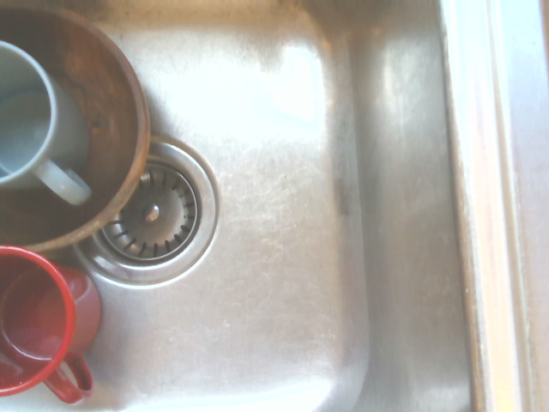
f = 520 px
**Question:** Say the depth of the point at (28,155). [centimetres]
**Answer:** The camera is 40.7 centimetres from the point at (28,155).

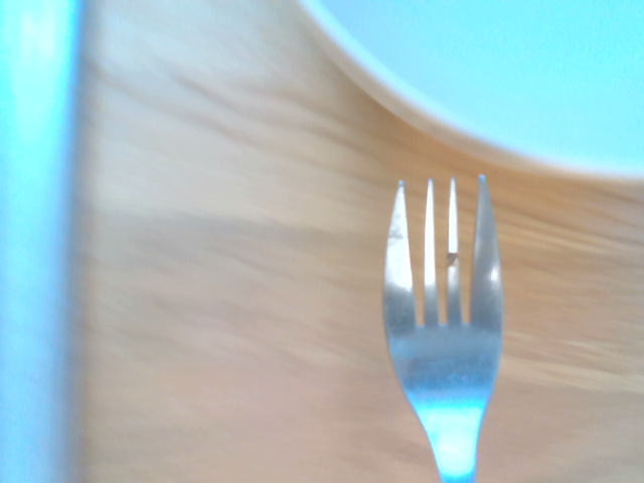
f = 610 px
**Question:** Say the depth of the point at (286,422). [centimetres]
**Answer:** The camera is 33.0 centimetres from the point at (286,422).

